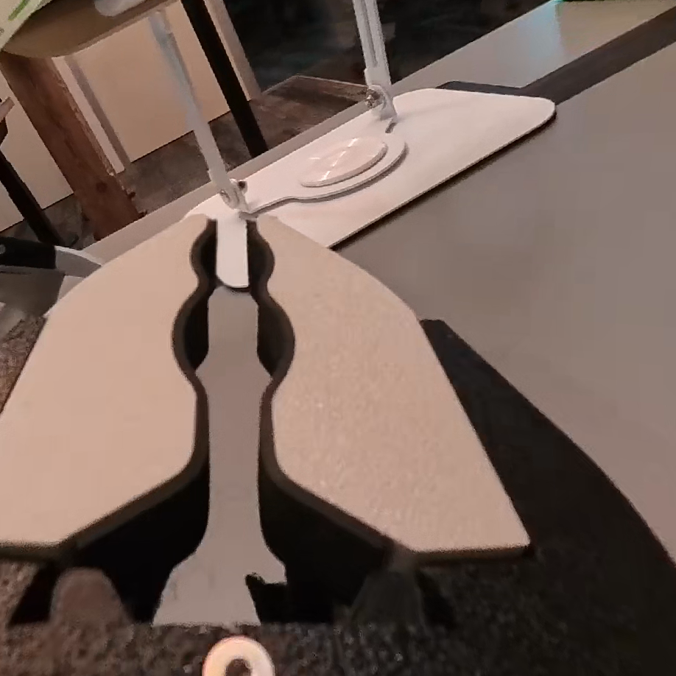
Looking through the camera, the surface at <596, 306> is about 9 inches away.
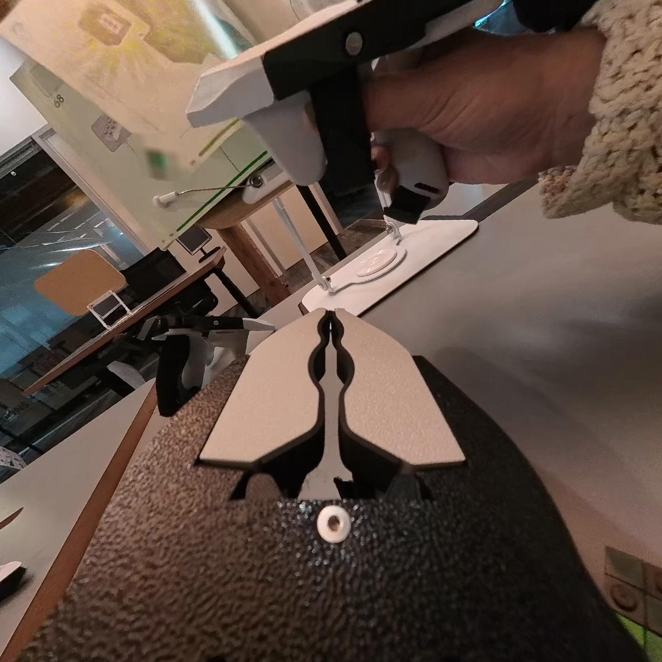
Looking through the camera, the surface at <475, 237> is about 12 inches away.
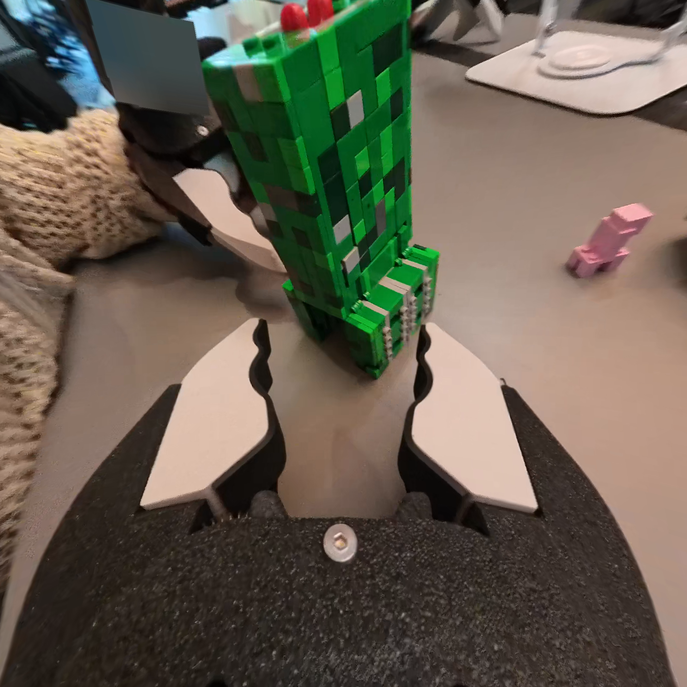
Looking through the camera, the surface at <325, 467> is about 6 inches away.
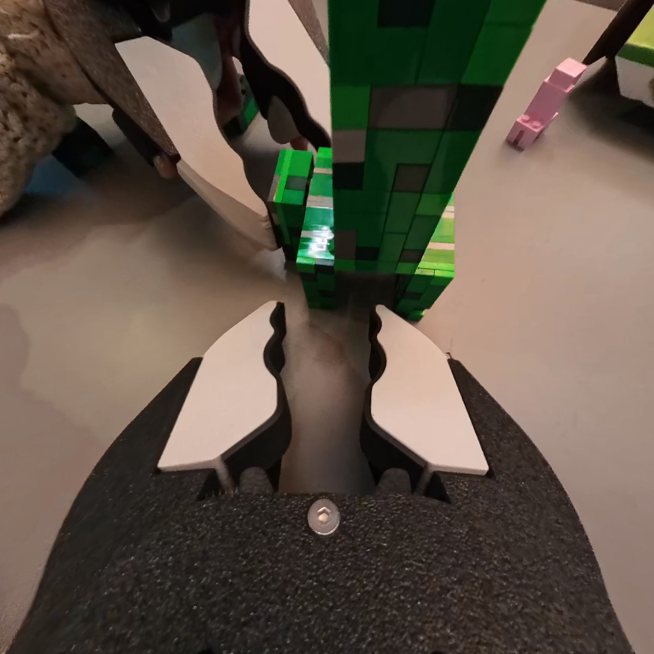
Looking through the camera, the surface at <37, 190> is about 8 inches away.
